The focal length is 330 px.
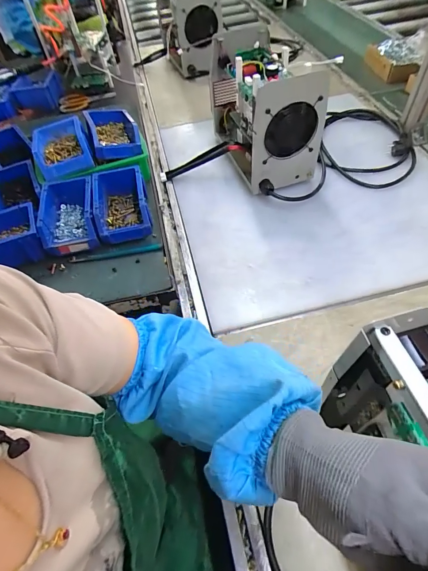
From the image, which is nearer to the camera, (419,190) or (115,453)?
(115,453)

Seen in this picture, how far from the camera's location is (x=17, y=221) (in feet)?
2.218

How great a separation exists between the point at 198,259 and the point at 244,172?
0.283 metres

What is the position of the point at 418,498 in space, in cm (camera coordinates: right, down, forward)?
(9.8, 10.1, 15.7)

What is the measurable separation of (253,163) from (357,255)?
283mm

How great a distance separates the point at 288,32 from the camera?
4.558ft

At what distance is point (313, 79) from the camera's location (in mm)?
561

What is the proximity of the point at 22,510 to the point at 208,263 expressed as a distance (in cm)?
49.4

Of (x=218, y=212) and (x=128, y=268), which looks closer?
(x=128, y=268)

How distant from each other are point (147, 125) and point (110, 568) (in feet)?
3.422

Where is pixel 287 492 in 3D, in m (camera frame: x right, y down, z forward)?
(0.048, 0.135, 0.215)

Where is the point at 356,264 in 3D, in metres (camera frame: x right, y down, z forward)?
(0.269, -0.039, 0.623)

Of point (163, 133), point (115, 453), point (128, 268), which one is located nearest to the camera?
point (115, 453)

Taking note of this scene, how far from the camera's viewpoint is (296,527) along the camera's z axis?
404 millimetres

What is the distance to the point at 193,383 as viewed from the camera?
0.275m

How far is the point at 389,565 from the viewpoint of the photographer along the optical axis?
0.573 ft

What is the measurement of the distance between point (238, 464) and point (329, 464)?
7.4 centimetres

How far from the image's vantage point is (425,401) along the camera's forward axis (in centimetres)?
24.5

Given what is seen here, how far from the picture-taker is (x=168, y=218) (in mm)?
742

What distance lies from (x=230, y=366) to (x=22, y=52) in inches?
81.56

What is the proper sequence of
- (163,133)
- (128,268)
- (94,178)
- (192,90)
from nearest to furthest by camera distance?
(128,268) < (94,178) < (163,133) < (192,90)

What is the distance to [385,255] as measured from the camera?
0.621 metres
